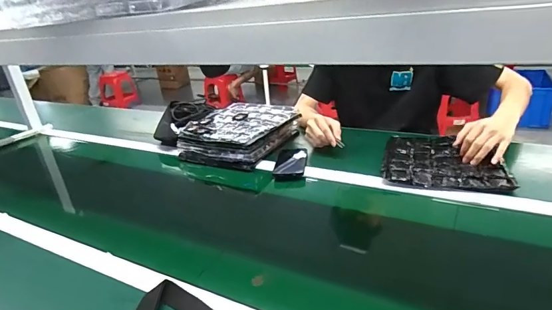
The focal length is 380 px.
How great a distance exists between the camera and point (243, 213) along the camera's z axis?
2207mm

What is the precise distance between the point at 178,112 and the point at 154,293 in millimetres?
728

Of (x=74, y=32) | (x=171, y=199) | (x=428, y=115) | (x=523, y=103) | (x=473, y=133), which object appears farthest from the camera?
(x=171, y=199)

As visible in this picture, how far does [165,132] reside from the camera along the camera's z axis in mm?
1215

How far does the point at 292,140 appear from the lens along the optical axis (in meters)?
1.184

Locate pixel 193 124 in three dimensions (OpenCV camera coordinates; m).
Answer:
(-0.246, -0.093, 1.126)

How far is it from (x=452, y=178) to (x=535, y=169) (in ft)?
0.704

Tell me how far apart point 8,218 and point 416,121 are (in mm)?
1148

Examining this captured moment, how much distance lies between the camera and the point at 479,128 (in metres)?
0.883

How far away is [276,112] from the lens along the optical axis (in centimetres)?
116.9

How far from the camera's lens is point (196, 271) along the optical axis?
7.286 ft

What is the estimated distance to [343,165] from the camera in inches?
43.90

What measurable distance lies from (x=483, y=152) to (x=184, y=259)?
178.2cm

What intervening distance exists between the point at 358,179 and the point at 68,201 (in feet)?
4.634

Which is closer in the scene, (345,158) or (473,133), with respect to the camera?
(473,133)

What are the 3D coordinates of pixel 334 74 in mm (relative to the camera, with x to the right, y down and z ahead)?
(203, -276, 1297)

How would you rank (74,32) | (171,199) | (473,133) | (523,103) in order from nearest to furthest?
(74,32) < (473,133) < (523,103) < (171,199)

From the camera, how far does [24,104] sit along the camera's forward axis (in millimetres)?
1461

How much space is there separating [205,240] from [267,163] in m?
1.362

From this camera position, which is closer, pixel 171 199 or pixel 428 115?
pixel 428 115

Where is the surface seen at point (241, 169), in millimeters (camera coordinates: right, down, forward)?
(-92, 40, 1006)

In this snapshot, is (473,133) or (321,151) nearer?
(473,133)

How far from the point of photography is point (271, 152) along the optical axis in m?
1.074
